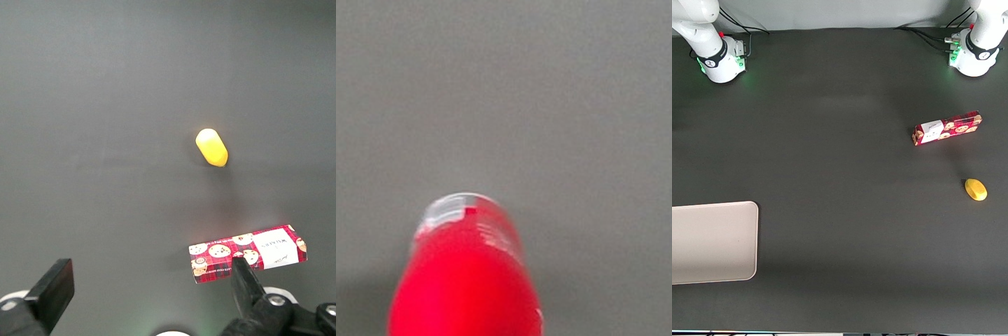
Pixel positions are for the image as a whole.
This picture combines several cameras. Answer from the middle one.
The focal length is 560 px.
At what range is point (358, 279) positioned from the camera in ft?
0.93

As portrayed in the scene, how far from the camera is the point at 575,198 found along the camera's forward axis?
0.938 feet

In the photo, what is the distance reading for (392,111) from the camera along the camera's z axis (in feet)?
0.90

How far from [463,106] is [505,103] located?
0.82 inches

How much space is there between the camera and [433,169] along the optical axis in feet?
0.92

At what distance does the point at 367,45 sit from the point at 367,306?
0.13m

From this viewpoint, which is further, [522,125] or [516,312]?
[522,125]

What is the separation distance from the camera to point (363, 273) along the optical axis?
0.28 m

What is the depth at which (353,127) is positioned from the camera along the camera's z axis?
0.898 feet

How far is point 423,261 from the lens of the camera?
17.7 cm

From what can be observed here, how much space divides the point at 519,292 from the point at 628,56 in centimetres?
15.5

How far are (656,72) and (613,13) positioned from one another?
36 millimetres

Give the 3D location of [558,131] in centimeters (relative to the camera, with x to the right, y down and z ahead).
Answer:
(2.7, -1.8, 28.0)

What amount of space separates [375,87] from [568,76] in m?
0.10

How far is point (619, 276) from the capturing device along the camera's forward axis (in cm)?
29.3

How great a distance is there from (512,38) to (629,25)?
0.06 m

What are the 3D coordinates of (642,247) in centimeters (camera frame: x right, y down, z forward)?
(7.2, 4.2, 29.2)

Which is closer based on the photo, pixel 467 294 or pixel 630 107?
pixel 467 294

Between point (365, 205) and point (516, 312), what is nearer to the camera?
point (516, 312)

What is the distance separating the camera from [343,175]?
27.7 centimetres

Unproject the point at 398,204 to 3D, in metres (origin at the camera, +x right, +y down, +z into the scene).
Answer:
(-0.053, 0.018, 0.280)
